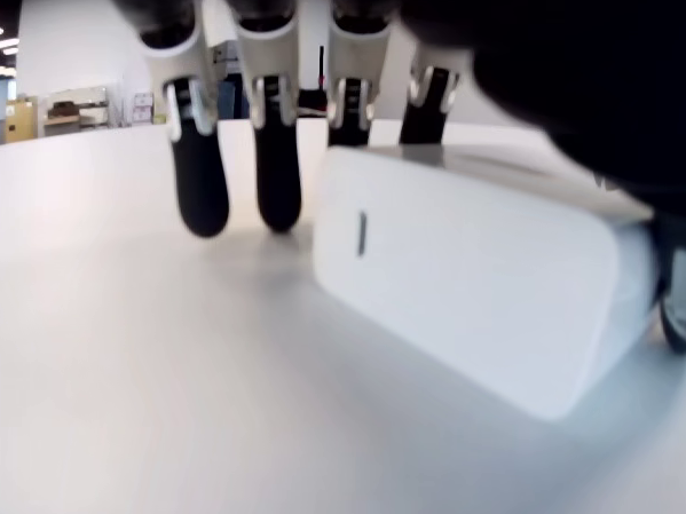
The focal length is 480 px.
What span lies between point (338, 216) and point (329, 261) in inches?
0.41

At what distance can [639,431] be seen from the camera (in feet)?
0.186

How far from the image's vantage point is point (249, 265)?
0.375 ft

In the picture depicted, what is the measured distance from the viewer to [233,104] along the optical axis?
4666 millimetres

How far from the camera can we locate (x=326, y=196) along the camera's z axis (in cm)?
10.0

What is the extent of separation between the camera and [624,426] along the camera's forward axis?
0.058 meters

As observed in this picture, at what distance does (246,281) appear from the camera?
0.105m

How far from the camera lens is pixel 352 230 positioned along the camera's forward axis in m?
0.095

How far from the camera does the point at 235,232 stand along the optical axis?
0.458 feet

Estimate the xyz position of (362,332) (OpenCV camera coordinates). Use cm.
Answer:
(0.4, 1.4, 8.6)

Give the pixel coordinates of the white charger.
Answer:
[472, 273]

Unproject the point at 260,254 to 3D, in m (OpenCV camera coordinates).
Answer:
(-0.021, -0.001, 0.122)
